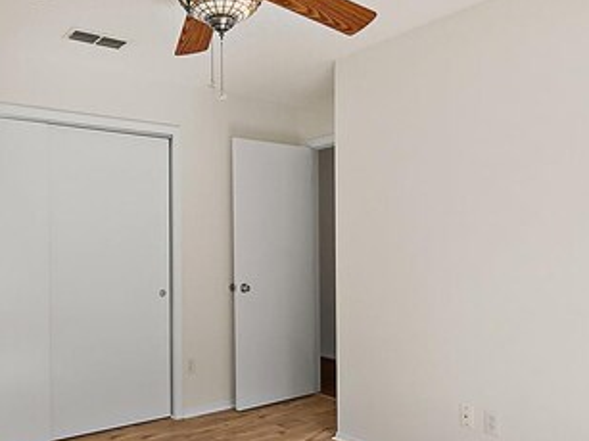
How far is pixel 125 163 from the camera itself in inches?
142

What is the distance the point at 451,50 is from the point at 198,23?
1327 millimetres

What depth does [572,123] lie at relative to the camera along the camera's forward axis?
245cm

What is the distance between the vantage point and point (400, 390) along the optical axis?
3081 mm

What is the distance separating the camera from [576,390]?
94.5 inches

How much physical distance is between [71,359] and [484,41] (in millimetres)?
2855

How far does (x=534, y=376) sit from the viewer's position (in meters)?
2.54

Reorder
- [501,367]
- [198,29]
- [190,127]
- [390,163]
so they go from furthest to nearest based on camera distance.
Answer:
[190,127]
[390,163]
[501,367]
[198,29]

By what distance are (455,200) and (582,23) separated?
2.91ft

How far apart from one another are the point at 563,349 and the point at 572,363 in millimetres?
62

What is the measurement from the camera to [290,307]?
428 centimetres

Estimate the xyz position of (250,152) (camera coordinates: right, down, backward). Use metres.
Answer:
(-0.33, -0.48, -4.08)

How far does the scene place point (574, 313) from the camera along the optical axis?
242 cm

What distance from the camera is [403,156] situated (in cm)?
312

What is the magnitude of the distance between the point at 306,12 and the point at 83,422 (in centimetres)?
273

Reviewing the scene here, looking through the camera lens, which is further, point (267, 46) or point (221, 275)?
point (221, 275)

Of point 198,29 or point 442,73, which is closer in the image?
point 198,29

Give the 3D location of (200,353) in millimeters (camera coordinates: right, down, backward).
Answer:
(-665, 933, -3874)

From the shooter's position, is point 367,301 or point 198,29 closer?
point 198,29

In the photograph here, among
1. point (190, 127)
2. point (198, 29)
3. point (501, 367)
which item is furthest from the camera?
point (190, 127)

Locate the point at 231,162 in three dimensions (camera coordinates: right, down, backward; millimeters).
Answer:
(-468, -413, -4074)

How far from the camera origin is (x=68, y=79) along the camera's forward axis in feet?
10.9

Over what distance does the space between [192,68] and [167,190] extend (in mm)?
819
